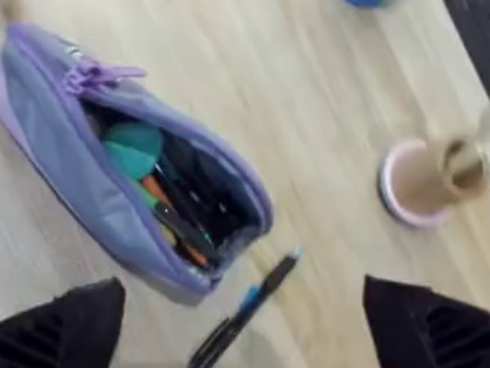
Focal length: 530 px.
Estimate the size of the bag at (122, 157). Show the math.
Physical span ~ 20.2 cm
Edges: (2, 49), (233, 257)
Span in pixels = sqrt((233 - 2)**2 + (257 - 49)**2) = 311 px
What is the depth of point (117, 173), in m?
0.32
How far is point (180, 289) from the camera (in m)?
0.41
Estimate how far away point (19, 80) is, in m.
0.33
